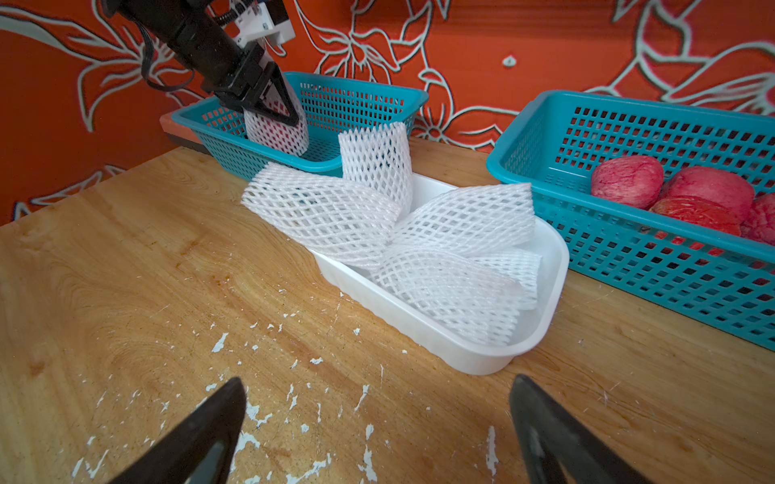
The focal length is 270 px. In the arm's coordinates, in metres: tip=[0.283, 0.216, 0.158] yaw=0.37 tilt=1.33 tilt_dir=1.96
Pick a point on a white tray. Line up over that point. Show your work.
White tray: pixel (472, 358)
Where the gripper would land: (390, 482)
Error right in the picture ≈ 0.062 m
Error up in the picture ≈ 0.058 m
Picture right, in the arm's axes = (cos(yaw), sin(yaw)) = (cos(0.37), sin(0.37)) = (0.932, 0.362)
Picture up, in the arm's axes = (-sin(yaw), cos(yaw)) = (-0.362, 0.932)
Move = error right * picture right + error up * picture up = 0.062 * (0.932, 0.362) + 0.058 * (-0.362, 0.932) = (0.037, 0.077) m
Goal = tip + move = (0.283, 0.216) + (0.037, 0.077) = (0.320, 0.293) m
Length of the move = sqrt(0.037^2 + 0.077^2) = 0.085 m
Lined up to begin with (within 0.02 m)? 0.085 >= 0.02, so no
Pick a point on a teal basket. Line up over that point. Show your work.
Teal basket: pixel (700, 271)
Where the gripper would land: (390, 482)
Error right in the picture ≈ 0.257 m
Error up in the picture ≈ 0.114 m
Picture right, in the arm's axes = (cos(yaw), sin(yaw)) = (cos(0.37), sin(0.37)) = (0.932, 0.362)
Picture up, in the arm's axes = (-sin(yaw), cos(yaw)) = (-0.362, 0.932)
Move = error right * picture right + error up * picture up = 0.257 * (0.932, 0.362) + 0.114 * (-0.362, 0.932) = (0.198, 0.199) m
Goal = tip + move = (0.283, 0.216) + (0.198, 0.199) = (0.481, 0.415) m
Length of the move = sqrt(0.198^2 + 0.199^2) = 0.281 m
Lined up to begin with (within 0.02 m)? 0.281 >= 0.02, so no
